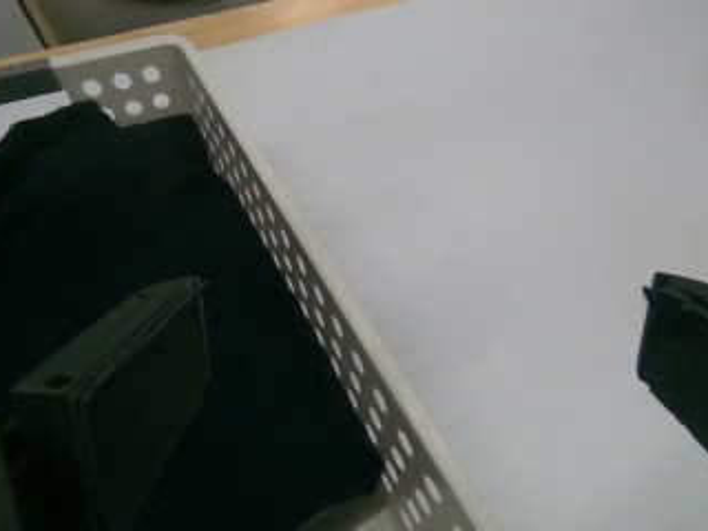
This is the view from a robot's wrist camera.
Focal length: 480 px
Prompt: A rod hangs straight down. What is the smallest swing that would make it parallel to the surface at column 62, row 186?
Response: approximately 69 deg

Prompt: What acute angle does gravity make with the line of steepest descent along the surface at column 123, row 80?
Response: approximately 11 deg

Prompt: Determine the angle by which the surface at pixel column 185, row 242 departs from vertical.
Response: approximately 87 deg

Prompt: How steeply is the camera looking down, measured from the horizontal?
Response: approximately 54 deg

